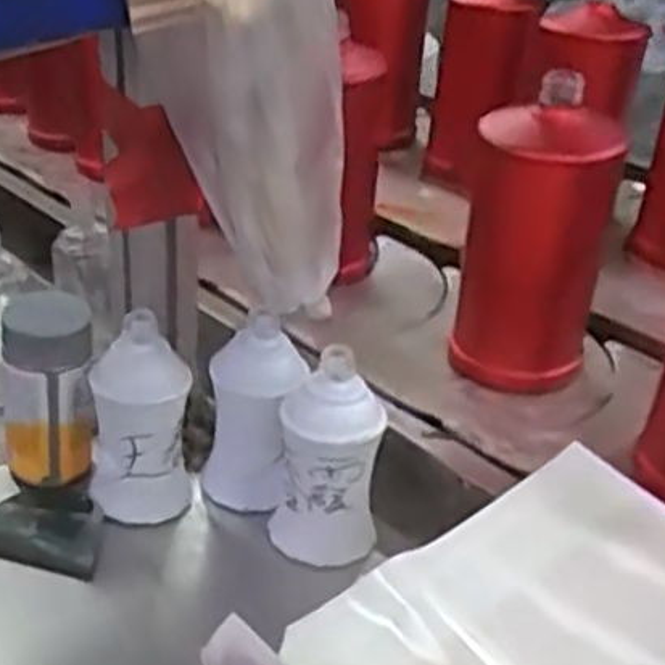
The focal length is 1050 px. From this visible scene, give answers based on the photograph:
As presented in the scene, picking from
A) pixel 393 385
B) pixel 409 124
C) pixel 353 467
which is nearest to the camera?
pixel 353 467

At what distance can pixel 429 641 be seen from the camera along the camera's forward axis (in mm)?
439

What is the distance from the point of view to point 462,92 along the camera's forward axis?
1037mm

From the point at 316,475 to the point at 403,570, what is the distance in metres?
0.110

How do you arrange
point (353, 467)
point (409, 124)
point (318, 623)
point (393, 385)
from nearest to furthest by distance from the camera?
point (318, 623) → point (353, 467) → point (393, 385) → point (409, 124)

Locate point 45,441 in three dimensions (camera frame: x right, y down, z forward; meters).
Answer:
(-0.168, 0.064, 0.604)

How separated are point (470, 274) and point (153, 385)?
252mm

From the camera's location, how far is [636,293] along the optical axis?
0.861 meters

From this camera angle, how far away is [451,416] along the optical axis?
670mm

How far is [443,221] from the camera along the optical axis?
0.977m

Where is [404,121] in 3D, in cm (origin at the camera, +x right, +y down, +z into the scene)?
(7.2, -21.2, 110.9)

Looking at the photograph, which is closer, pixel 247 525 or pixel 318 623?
pixel 318 623

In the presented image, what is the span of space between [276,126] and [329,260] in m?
0.067

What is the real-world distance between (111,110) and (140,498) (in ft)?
0.717

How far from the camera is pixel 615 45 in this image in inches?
34.78

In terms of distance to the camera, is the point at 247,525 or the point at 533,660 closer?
the point at 533,660

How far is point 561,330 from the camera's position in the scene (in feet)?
2.322

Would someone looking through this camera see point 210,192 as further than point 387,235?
No

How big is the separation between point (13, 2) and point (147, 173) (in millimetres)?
147

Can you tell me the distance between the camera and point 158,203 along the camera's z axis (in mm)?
608

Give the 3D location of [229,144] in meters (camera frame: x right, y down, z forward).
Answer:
(-0.049, -0.088, 0.501)

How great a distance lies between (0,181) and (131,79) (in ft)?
1.462

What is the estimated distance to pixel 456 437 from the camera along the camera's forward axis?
0.646 m
